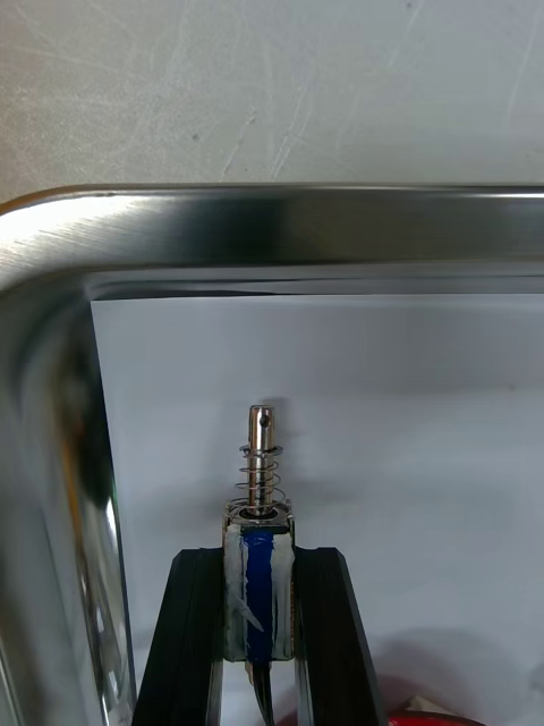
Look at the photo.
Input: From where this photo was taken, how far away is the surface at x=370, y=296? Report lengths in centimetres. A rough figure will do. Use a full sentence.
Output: In this image, the depth of the surface at x=370, y=296 is roughly 10 cm.
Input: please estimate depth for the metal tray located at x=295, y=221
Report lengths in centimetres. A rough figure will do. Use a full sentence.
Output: Along the camera's viewing axis, the metal tray located at x=295, y=221 is 7 cm out.
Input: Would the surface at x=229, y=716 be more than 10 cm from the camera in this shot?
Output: yes
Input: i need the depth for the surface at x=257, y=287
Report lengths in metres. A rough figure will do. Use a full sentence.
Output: The camera is separated from the surface at x=257, y=287 by 0.10 m.
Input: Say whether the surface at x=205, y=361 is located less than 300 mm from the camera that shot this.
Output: yes
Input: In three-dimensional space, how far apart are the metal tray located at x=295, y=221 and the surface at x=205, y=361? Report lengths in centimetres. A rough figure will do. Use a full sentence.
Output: The surface at x=205, y=361 lies at a distance from the metal tray located at x=295, y=221 of about 5 cm.
